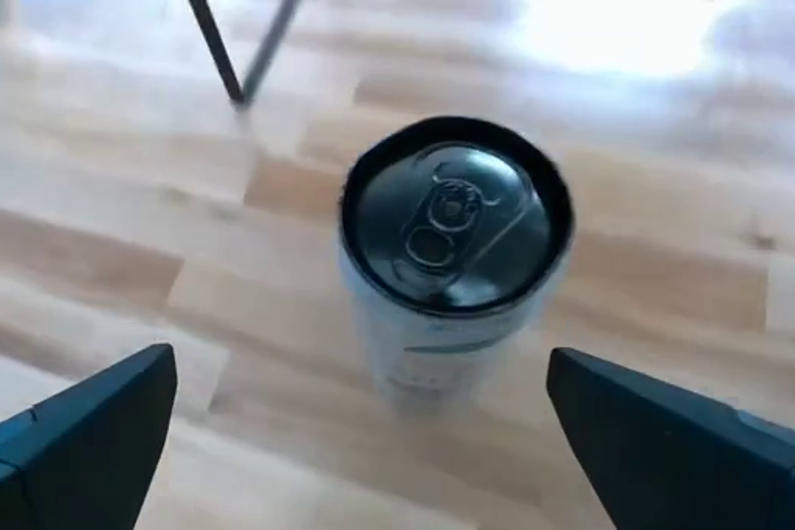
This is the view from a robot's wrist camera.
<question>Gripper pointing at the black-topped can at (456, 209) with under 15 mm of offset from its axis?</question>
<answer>no</answer>
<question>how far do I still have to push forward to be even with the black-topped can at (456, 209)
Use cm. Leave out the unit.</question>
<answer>2.3</answer>
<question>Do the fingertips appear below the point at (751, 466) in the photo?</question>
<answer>no</answer>
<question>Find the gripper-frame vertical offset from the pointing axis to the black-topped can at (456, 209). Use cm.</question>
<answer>2.9 up</answer>
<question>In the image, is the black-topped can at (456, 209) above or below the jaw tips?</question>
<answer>above</answer>
